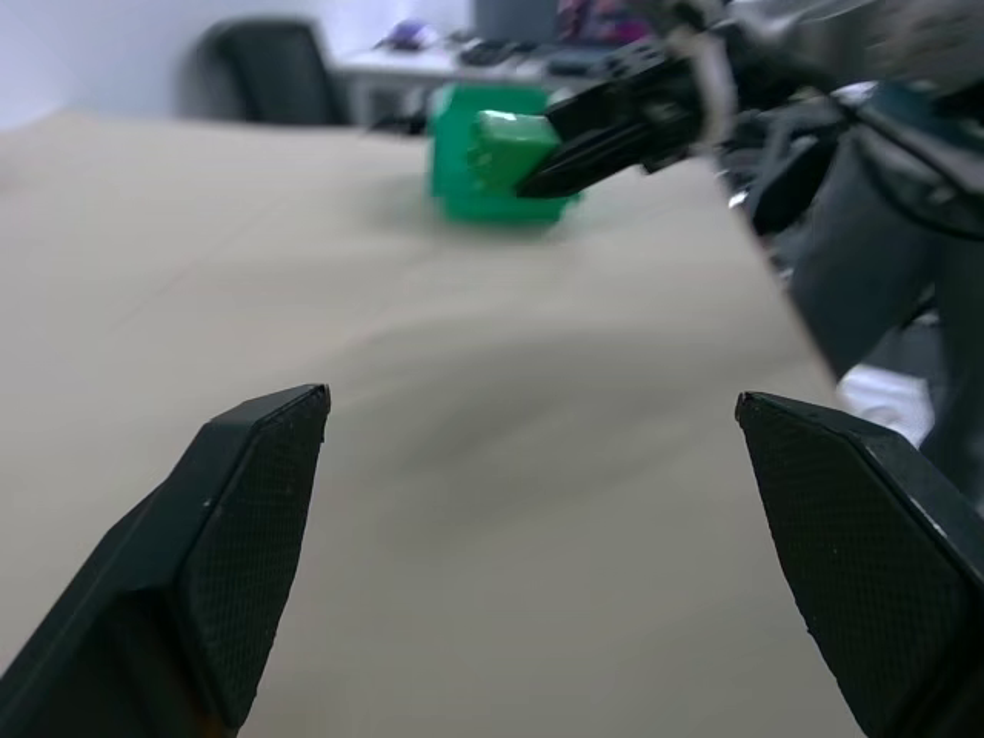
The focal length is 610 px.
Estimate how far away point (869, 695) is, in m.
0.068
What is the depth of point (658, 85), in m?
0.285
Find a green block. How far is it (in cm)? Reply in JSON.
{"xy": [511, 142], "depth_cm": 28.6}
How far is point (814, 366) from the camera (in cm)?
35.2
